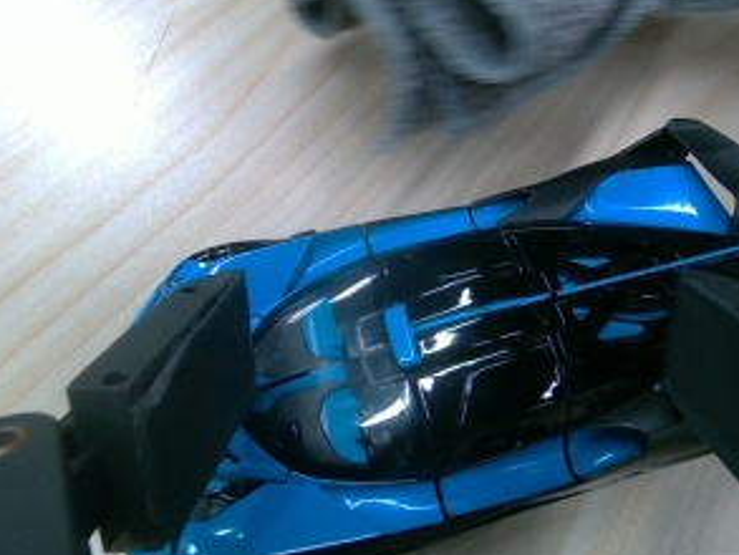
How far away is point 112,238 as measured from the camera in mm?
149

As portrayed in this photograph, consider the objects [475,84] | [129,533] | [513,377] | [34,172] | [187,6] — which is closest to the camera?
[129,533]

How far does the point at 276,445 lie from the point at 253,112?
0.108 meters

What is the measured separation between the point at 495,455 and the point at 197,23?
169mm

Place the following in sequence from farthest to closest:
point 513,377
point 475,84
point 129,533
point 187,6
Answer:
point 187,6 → point 475,84 → point 513,377 → point 129,533

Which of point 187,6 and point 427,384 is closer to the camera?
point 427,384

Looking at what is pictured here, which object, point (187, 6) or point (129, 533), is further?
point (187, 6)

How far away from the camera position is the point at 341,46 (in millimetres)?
182

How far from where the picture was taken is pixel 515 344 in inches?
3.78

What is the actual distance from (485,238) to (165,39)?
0.138 metres

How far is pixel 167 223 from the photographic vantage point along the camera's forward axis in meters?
0.151

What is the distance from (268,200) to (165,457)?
0.320 feet

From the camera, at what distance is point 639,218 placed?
115 millimetres

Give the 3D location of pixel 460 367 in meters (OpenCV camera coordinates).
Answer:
(0.016, 0.016, 0.095)

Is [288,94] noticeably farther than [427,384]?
Yes

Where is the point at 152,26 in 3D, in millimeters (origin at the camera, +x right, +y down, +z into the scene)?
(-73, -85, 187)

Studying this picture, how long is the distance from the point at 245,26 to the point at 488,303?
141 mm

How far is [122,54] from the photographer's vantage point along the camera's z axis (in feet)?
0.595

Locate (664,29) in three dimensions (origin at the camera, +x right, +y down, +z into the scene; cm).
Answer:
(10.5, -8.8, 18.4)

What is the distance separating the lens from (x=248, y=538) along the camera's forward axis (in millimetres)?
92

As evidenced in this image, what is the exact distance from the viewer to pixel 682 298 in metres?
0.082

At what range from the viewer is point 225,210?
15.2 centimetres

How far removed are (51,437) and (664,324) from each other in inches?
3.95
